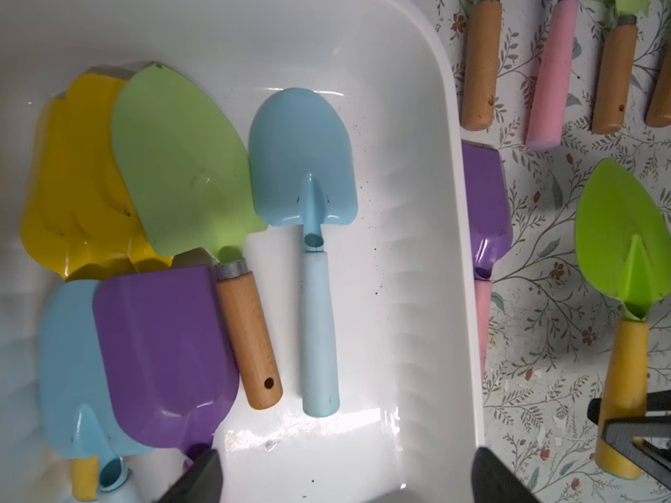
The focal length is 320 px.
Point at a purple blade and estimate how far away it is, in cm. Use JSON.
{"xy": [168, 356], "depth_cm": 16.4}
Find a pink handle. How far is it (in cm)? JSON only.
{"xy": [551, 92], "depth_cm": 25.5}
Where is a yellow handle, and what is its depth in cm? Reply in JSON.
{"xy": [625, 383], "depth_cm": 21.4}
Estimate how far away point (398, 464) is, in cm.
25.5
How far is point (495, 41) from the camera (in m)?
0.234
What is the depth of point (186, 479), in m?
0.080
